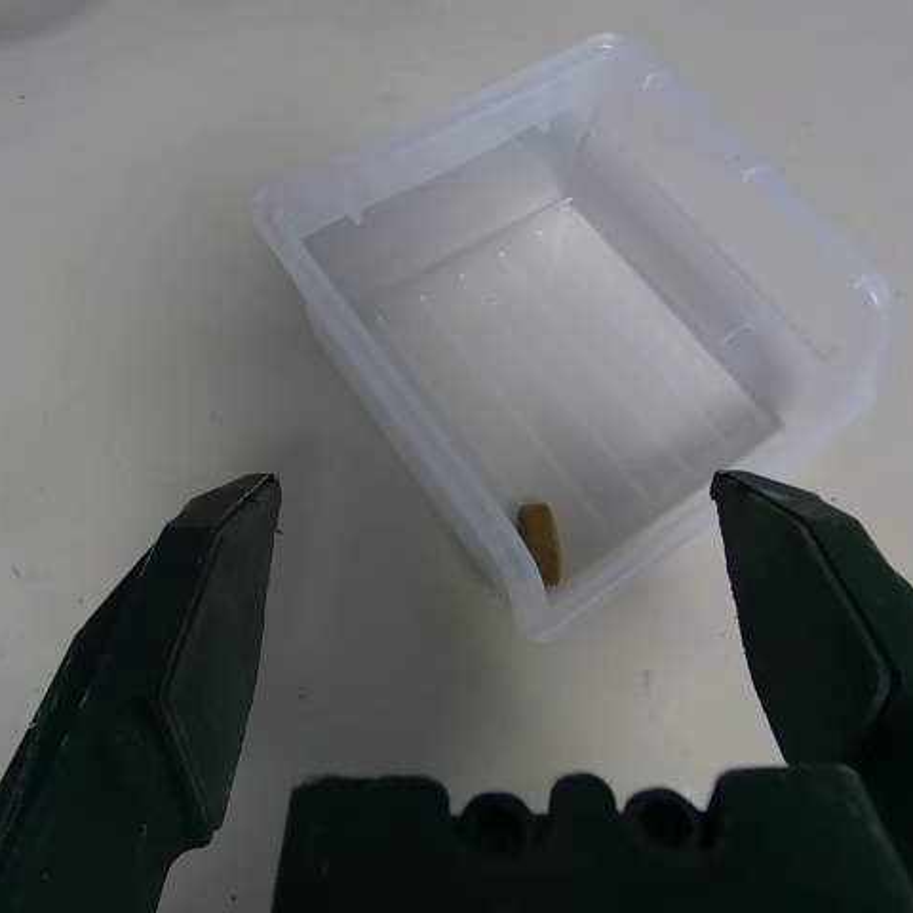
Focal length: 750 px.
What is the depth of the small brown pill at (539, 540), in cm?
17.6
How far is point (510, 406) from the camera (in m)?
0.194
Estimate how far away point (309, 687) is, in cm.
16.3
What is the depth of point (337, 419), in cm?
19.1
